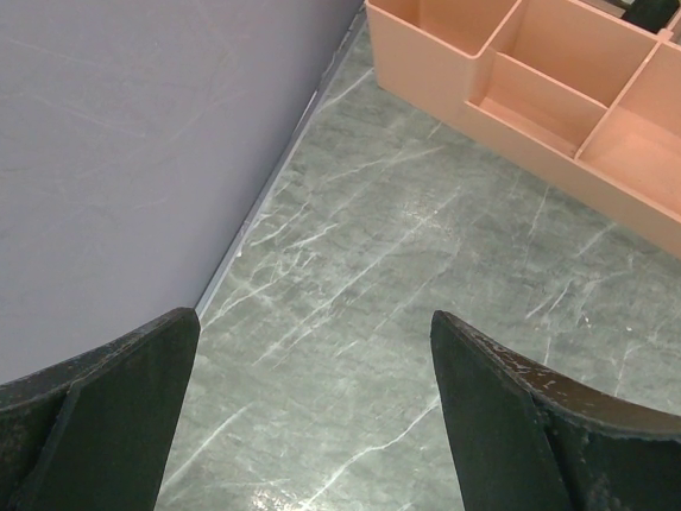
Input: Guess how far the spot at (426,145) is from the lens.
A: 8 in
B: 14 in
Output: B
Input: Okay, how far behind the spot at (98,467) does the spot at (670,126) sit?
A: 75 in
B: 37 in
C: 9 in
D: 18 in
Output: C
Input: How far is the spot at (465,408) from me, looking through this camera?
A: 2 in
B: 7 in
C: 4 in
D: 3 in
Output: C
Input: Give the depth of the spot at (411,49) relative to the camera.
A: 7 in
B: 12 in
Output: B
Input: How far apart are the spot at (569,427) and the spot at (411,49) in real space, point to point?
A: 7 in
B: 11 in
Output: B
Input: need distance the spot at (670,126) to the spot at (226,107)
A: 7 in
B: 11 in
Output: B
